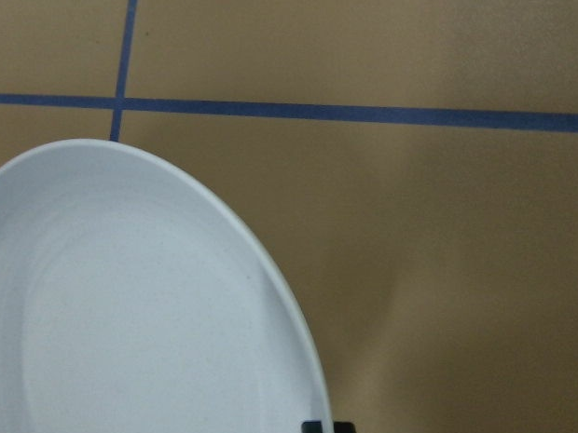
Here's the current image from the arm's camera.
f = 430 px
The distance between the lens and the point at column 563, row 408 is 230 mm.
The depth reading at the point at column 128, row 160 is 169 mm.
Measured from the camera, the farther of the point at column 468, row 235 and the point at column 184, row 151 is the point at column 184, row 151.
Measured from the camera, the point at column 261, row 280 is 165 mm away.
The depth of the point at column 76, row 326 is 200 mm.
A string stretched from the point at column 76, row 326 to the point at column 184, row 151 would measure 170 mm.
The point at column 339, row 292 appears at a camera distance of 280 mm.
